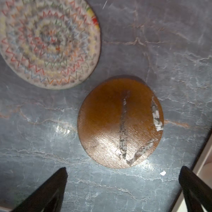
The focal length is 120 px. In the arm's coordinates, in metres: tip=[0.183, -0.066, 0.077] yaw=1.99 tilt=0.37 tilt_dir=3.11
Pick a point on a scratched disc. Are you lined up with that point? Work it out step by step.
Scratched disc: pixel (110, 118)
Going straight down, the gripper lands at: (115, 140)
Gap right in the picture ≈ -0.006 m
Gap up in the picture ≈ 0.029 m
Picture right, in the arm's axes = (cos(yaw), sin(yaw)) = (cos(1.99), sin(1.99)) = (-0.407, 0.913)
Picture up, in the arm's axes = (-sin(yaw), cos(yaw)) = (-0.913, -0.407)
Move = gap right × picture right + gap up × picture up = -0.006 × (-0.407, 0.913) + 0.029 × (-0.913, -0.407) = (-0.024, -0.017) m
Target = tip + move = (0.183, -0.066) + (-0.024, -0.017) = (0.159, -0.083) m
Distance to move = √((-0.024)² + (-0.017)²) = 0.029 m
Lined up (within 0.02 m)? 0.029 ≥ 0.02, so no
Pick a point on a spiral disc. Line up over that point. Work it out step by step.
Spiral disc: pixel (46, 42)
Going straight down, the gripper lands at: (115, 140)
Gap right in the picture ≈ -0.074 m
Gap up in the picture ≈ 0.110 m
Picture right, in the arm's axes = (cos(yaw), sin(yaw)) = (cos(1.99), sin(1.99)) = (-0.407, 0.913)
Picture up, in the arm's axes = (-sin(yaw), cos(yaw)) = (-0.913, -0.407)
Move = gap right × picture right + gap up × picture up = -0.074 × (-0.407, 0.913) + 0.110 × (-0.913, -0.407) = (-0.070, -0.112) m
Target = tip + move = (0.183, -0.066) + (-0.070, -0.112) = (0.113, -0.178) m
Distance to move = √((-0.070)² + (-0.112)²) = 0.132 m
Lined up before moving (within 0.02 m)? 0.132 ≥ 0.02, so no
